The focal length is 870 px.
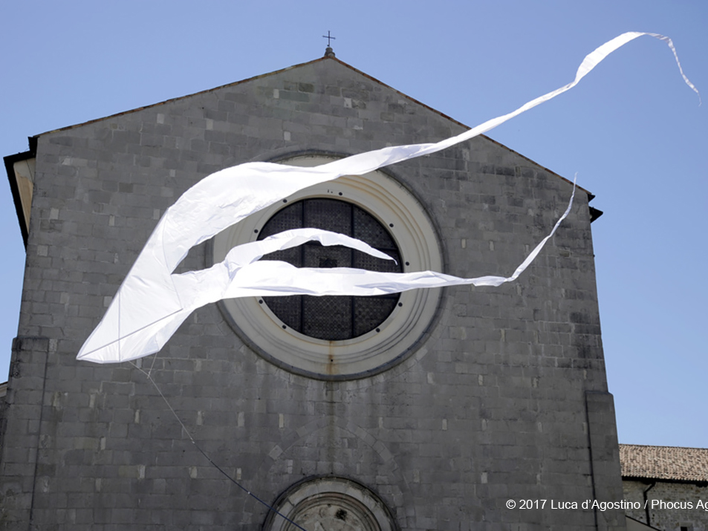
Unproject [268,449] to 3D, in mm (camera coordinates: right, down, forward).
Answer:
(-1182, 2548, 12000)

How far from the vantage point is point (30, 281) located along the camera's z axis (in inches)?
473

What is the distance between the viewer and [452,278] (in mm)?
7613

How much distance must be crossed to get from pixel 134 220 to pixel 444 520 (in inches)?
244

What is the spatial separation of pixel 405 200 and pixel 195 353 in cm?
425

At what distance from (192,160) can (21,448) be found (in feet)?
16.0

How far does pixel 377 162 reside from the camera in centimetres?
755

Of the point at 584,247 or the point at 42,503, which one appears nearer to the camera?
the point at 42,503

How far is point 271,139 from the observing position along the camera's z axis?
13.8 metres

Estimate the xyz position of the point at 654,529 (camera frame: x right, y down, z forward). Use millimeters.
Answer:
(4783, 4195, 13997)

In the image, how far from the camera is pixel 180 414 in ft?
38.8

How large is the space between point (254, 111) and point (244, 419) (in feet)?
16.3

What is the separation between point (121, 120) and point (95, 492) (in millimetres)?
5588

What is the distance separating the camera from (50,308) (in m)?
11.9

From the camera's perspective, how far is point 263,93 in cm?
1409

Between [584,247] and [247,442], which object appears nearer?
[247,442]

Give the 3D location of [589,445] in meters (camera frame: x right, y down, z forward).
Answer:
(3.57, 2.73, 13.32)

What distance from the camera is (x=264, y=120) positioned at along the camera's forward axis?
547 inches

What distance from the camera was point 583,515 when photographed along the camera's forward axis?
12.9 m

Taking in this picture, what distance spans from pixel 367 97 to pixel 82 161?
4.79 m

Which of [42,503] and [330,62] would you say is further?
[330,62]
